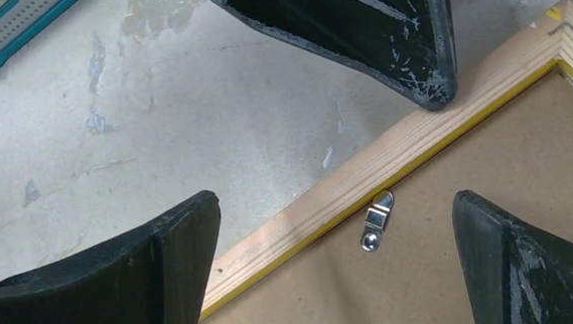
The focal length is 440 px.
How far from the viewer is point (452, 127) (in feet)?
0.47

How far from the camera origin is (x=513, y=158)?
14.1 cm

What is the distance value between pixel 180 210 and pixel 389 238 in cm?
7.8

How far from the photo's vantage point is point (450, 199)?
0.15 metres

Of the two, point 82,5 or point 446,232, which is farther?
point 82,5

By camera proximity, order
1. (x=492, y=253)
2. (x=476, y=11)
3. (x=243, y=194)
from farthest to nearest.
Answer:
(x=243, y=194)
(x=476, y=11)
(x=492, y=253)

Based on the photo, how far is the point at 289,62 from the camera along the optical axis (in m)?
0.21

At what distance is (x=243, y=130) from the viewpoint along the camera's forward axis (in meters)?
0.22

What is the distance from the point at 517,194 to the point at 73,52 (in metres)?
0.29

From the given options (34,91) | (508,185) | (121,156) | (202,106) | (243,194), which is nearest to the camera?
(508,185)

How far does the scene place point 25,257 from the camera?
29.3 cm

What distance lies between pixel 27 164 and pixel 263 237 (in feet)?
0.69

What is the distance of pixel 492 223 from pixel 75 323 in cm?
9.2

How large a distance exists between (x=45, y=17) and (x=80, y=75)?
59 mm

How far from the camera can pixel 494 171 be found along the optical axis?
14.4 centimetres

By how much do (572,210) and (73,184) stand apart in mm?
266

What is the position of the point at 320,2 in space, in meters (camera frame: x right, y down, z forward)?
(0.010, -0.047, 0.129)

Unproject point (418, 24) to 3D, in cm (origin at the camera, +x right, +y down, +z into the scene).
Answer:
(3.8, -4.0, 12.3)

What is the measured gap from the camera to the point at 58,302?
70mm

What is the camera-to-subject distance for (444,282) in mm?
148

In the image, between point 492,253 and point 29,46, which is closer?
point 492,253

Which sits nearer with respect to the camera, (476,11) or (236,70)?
(476,11)

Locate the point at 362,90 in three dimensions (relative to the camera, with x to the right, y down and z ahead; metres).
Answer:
(0.033, -0.031, 0.186)
